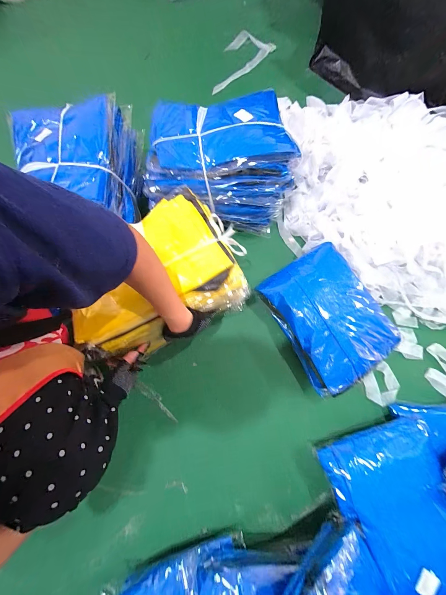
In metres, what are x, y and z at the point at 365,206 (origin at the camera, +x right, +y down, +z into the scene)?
(0.385, -0.245, 0.642)

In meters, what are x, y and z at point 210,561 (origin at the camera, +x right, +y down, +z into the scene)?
(-0.023, 0.497, 0.447)

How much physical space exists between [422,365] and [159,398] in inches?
27.41

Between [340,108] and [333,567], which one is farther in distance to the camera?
[340,108]

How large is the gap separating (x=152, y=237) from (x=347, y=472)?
2.097ft

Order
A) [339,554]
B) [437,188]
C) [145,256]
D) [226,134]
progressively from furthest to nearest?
[437,188] → [226,134] → [339,554] → [145,256]

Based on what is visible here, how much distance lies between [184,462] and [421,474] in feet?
1.66

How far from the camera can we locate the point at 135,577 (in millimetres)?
469

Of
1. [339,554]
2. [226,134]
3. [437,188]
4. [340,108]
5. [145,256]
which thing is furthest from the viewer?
[340,108]

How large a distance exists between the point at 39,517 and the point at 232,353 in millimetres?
457

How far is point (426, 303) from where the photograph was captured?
2.152 ft

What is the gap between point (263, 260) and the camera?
712 millimetres

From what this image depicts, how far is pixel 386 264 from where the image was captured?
60.6 cm

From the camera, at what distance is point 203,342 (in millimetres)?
645

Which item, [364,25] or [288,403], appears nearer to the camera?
[288,403]

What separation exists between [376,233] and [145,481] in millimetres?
833

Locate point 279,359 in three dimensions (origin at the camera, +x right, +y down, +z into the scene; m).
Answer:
(0.149, 0.164, 0.627)

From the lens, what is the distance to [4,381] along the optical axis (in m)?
0.29

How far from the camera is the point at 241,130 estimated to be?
548mm

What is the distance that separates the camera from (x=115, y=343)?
0.48 meters

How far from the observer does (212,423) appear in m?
0.60

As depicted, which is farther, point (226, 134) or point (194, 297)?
point (226, 134)

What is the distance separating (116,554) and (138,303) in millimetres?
557
